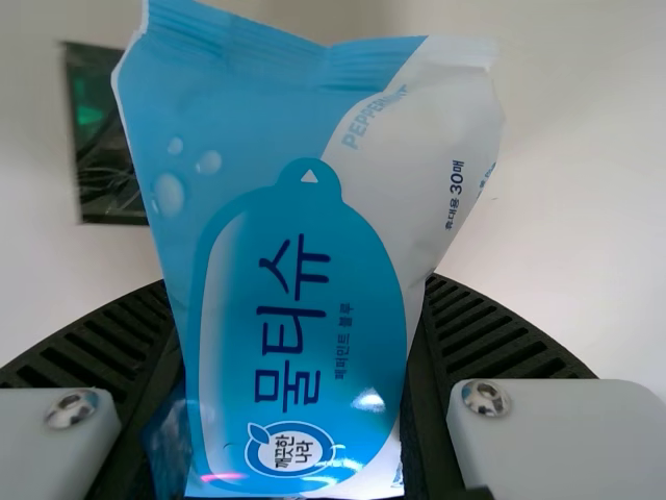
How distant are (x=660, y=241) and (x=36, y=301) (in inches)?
11.40

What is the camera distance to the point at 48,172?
0.132m

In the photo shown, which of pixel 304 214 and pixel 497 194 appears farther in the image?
pixel 497 194

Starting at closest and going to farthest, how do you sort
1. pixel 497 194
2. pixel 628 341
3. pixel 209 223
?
pixel 209 223 → pixel 497 194 → pixel 628 341

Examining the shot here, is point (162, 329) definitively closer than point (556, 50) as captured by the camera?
Yes

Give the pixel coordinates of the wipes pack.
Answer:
(301, 240)

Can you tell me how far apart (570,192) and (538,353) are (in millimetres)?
126

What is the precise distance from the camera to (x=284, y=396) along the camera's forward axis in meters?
0.085

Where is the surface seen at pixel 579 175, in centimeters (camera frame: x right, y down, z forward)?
(10.9, -3.0, 17.8)

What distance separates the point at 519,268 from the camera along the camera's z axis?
0.198m

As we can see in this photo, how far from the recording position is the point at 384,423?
3.53 inches

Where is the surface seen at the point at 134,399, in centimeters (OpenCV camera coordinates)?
(-3.6, 2.8, 7.3)

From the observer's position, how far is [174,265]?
0.267ft

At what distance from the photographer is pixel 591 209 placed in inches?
7.44

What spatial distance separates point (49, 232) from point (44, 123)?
3.9 centimetres

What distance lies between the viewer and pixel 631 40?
0.500ft

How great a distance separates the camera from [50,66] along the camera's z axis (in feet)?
0.387

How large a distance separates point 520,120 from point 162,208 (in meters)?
0.140
